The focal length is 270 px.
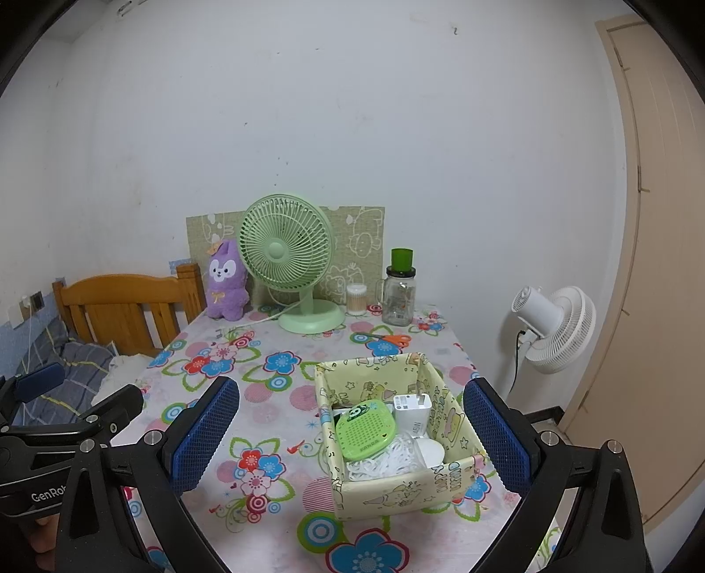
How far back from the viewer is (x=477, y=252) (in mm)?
748

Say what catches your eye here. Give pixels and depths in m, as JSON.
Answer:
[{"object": "white charger", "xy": [411, 412], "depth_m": 0.299}, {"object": "yellow cartoon-print box", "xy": [398, 487], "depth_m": 0.198}, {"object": "floral tablecloth", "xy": [274, 410], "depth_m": 0.400}, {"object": "green fan", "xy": [287, 250], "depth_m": 0.516}, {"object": "green perforated case", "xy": [363, 429], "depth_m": 0.289}]

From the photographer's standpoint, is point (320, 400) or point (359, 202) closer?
point (320, 400)

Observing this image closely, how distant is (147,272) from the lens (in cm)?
74.0

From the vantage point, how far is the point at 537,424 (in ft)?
3.584

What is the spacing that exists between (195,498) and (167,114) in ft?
3.153

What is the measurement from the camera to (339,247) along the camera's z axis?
0.742 metres

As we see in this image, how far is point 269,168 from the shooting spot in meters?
0.648

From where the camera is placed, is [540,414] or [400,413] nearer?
[400,413]

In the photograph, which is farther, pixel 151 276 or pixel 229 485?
pixel 151 276

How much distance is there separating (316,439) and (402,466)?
14.9cm

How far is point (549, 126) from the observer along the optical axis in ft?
1.875

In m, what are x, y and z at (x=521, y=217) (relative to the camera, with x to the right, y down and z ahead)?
(0.539, -0.267, 0.702)

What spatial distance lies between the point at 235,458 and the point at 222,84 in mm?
901

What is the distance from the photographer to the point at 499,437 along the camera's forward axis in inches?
2.96

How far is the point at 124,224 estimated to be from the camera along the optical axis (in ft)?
2.191

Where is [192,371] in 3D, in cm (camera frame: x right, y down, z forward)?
(-32.5, 14.3, 47.7)

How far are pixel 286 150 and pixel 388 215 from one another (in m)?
0.333
